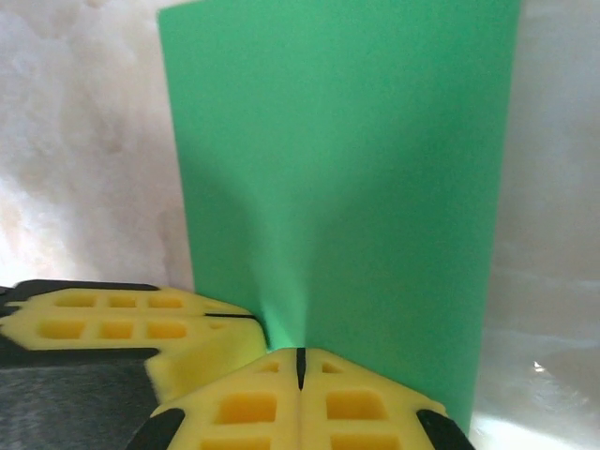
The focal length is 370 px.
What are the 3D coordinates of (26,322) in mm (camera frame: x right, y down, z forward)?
(-66, 23, 88)

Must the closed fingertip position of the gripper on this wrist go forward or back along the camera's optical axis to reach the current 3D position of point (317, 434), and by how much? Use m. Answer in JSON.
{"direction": "back", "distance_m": 0.036}

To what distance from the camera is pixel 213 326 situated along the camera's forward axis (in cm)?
10.3

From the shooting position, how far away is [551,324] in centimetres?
7.3

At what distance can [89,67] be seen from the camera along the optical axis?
12.3 centimetres

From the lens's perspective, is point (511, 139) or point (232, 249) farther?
point (232, 249)

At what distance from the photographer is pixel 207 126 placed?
104 millimetres

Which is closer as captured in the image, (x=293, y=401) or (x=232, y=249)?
(x=293, y=401)

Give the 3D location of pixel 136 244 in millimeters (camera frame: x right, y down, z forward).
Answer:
(-62, 6, 138)

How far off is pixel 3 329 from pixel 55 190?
0.09 m

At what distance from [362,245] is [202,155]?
0.177ft

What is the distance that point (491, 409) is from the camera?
85 millimetres

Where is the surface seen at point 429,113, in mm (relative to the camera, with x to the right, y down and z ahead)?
(25, -22, 72)

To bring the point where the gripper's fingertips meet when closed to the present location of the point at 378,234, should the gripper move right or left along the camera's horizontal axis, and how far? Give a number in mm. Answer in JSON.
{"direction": "right", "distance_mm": 17}

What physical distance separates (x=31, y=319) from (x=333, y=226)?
0.08m

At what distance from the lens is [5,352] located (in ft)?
0.25

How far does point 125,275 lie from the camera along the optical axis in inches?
5.87

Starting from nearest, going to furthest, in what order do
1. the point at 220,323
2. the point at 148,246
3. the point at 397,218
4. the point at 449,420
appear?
the point at 449,420 < the point at 397,218 < the point at 220,323 < the point at 148,246

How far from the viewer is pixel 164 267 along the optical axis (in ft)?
0.44

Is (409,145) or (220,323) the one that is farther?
(220,323)

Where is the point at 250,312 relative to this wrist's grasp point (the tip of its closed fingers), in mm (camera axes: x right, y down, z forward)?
(-16, -9, 22)

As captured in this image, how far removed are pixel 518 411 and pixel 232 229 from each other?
0.09 meters

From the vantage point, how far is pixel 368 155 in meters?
0.08

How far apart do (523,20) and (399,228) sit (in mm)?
43

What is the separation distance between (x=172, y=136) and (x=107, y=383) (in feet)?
0.23

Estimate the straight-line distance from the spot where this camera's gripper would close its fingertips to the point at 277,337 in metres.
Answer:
0.02

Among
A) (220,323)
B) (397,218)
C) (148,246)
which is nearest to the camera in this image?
(397,218)
